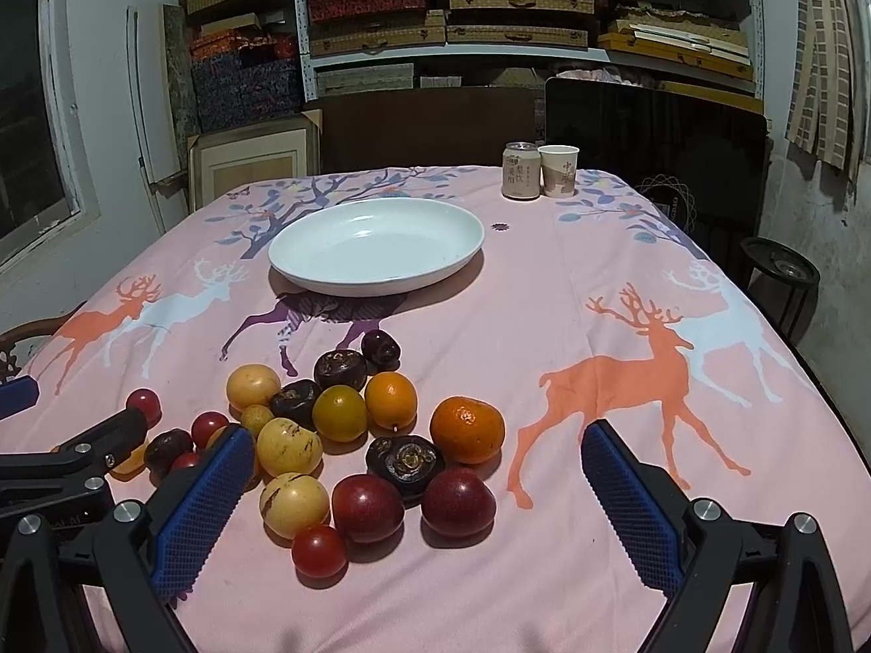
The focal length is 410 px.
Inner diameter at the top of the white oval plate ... 24.5 centimetres
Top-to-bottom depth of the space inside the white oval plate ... 3.1 centimetres
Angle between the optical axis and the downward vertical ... 55°
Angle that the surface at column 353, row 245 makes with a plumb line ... 87°
